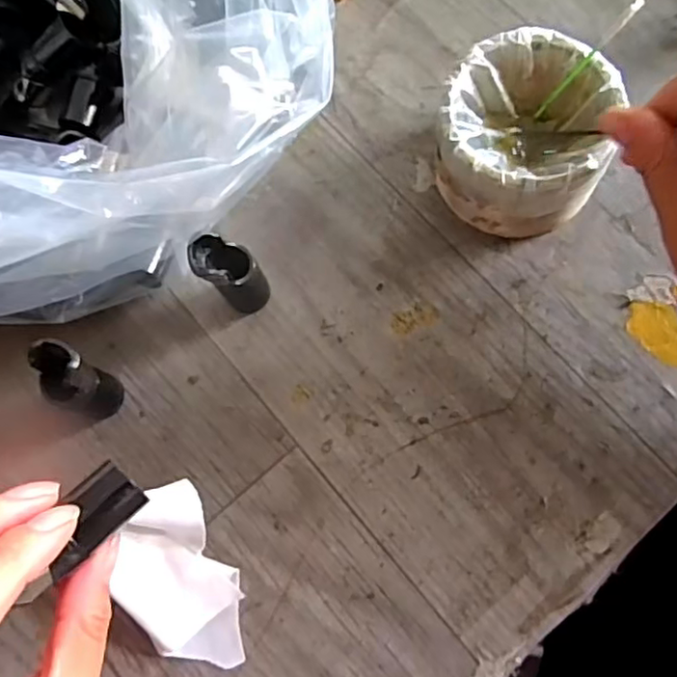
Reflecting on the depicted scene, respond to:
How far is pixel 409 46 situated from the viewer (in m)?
0.351

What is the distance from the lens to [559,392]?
0.285 metres

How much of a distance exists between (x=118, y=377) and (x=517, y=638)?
0.226 m

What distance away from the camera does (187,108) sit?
0.887 ft

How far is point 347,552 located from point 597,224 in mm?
209

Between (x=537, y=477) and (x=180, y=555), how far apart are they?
16.8cm

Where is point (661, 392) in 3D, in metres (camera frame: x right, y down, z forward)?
(0.157, 0.026, 0.280)

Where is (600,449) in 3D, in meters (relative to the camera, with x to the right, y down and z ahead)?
(0.125, 0.053, 0.274)

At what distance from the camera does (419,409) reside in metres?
0.290

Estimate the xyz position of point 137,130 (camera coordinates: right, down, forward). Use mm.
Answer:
(-88, -91, 278)

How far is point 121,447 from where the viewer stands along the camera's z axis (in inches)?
11.77

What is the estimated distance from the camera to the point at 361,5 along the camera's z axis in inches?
14.12

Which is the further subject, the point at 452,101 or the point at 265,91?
the point at 452,101

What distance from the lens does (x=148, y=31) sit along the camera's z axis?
0.272 metres

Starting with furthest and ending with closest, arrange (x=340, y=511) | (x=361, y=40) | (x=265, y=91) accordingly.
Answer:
1. (x=361, y=40)
2. (x=340, y=511)
3. (x=265, y=91)

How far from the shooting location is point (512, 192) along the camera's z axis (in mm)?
271

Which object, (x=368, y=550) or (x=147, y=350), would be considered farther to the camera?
(x=147, y=350)

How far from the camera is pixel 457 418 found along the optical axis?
11.28 inches

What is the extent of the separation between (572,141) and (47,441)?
29.6 cm

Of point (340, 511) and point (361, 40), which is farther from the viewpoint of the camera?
point (361, 40)

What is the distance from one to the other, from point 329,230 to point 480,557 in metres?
0.180

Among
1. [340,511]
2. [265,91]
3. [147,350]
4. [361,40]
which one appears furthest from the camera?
[361,40]

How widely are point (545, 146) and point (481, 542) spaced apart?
195mm
